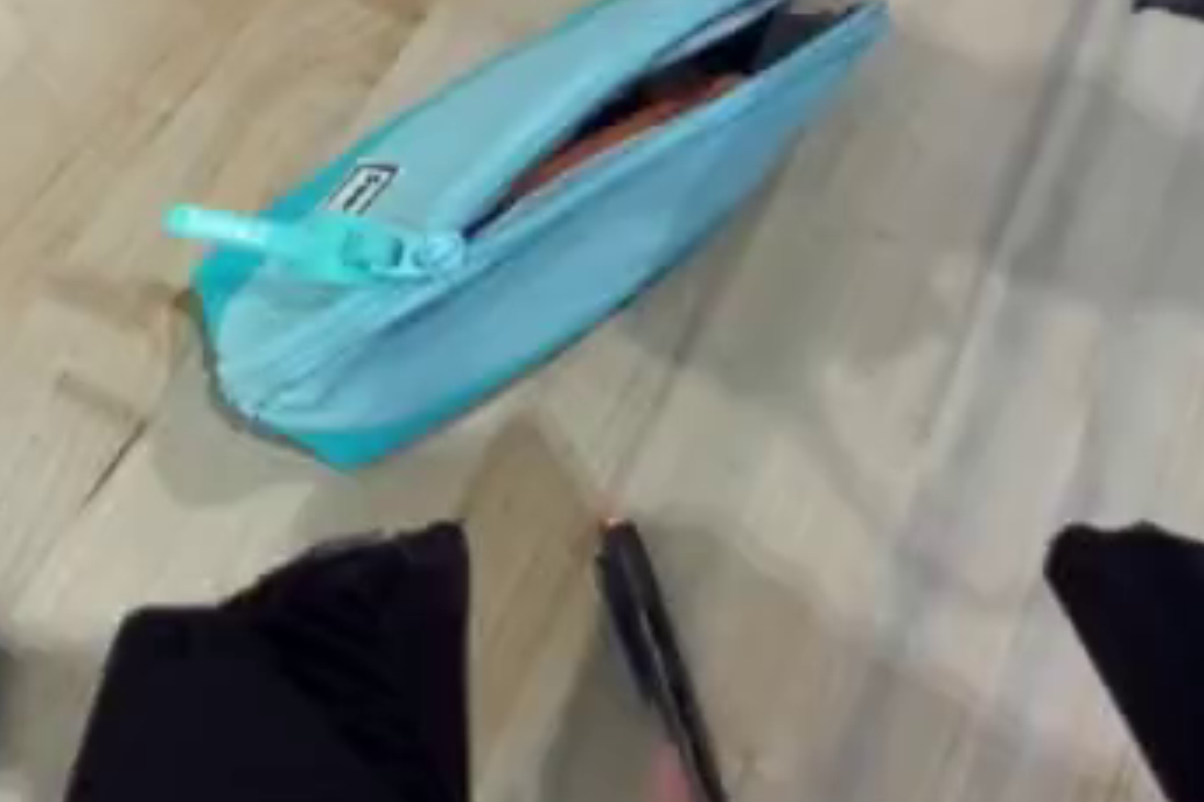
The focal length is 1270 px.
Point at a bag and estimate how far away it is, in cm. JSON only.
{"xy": [502, 215], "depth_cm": 31.6}
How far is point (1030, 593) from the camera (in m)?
0.45
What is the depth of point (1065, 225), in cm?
49.8
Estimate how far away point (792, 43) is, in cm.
40.9
